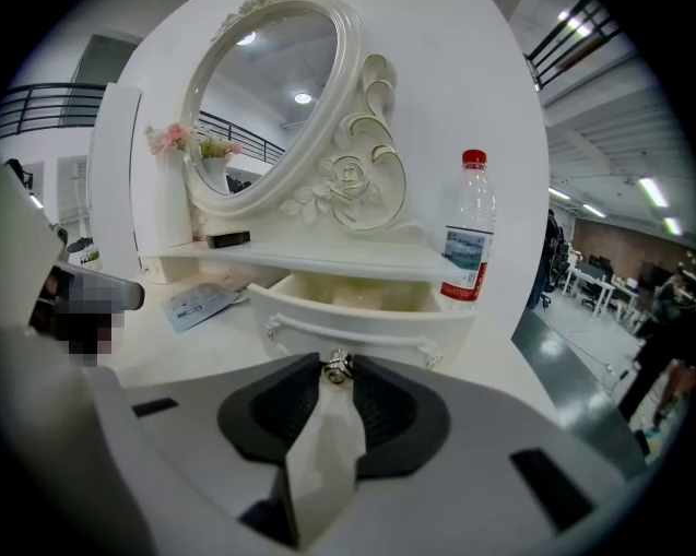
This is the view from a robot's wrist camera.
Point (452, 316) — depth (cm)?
About 10.1 cm.
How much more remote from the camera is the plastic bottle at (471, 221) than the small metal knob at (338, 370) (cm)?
The plastic bottle at (471, 221) sits 6.9 cm further back.
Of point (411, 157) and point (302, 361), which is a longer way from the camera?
The farther one is point (411, 157).
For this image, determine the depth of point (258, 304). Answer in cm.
It's 12.7 cm away.
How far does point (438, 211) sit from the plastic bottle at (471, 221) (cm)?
7.2 cm or so.
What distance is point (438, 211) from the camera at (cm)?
Roughly 23.0 cm.
